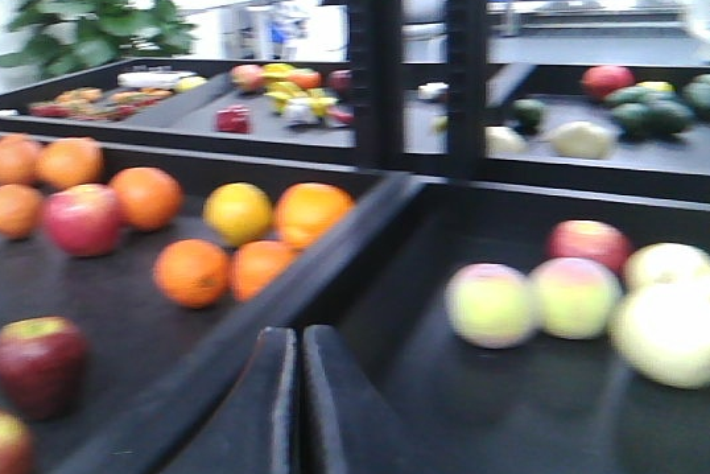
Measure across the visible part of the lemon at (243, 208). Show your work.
Real size ≈ 7.8 cm
Endpoints: (219, 233), (261, 190)
Apparent size = √((261 − 219)² + (233 − 190)²) = 60 px
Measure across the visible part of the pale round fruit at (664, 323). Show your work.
Real size ≈ 8.0 cm
Endpoints: (664, 284), (664, 383)
Apparent size = 383 − 284 = 99 px
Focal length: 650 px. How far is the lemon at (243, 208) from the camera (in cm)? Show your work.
Depth = focal length × real size ÷ apparent size = 650 × 7.8 ÷ 60 = 84.5 cm
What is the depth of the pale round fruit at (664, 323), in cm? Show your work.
Depth = focal length × real size ÷ apparent size = 650 × 8.0 ÷ 99 = 52.5 cm
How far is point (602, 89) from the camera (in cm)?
137.1
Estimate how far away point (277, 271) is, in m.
0.66
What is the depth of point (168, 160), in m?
1.05
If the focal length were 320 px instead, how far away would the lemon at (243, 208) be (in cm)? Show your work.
Depth = focal length × real size ÷ apparent size = 320 × 7.8 ÷ 60 = 41.6 cm
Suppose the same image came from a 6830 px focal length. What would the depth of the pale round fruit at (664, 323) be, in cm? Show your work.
Depth = focal length × real size ÷ apparent size = 6830 × 8.0 ÷ 99 = 551.9 cm
